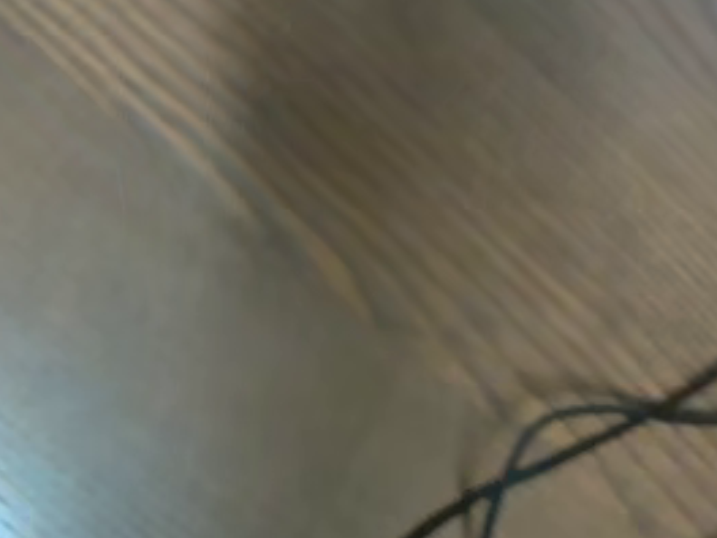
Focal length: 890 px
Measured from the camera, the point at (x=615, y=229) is 432 mm away.
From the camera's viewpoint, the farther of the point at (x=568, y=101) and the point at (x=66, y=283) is the point at (x=568, y=101).
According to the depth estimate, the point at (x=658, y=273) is 436 mm from the camera.
